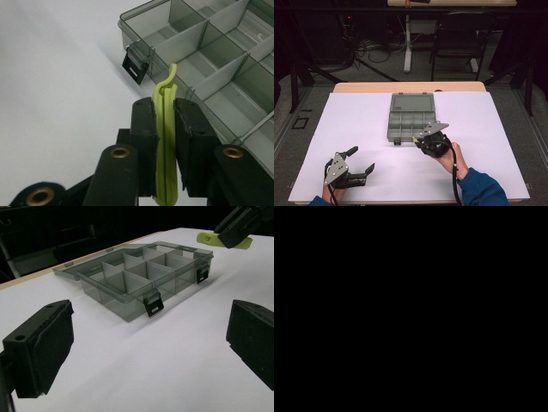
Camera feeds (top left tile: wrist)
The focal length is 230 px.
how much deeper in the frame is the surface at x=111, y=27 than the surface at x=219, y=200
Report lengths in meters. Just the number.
0.194
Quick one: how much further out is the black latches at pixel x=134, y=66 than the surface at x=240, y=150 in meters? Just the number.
0.143
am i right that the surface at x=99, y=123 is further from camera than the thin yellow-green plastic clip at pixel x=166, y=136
yes
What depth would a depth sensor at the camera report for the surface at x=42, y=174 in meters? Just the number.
0.179
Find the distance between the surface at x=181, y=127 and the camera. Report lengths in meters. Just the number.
0.083
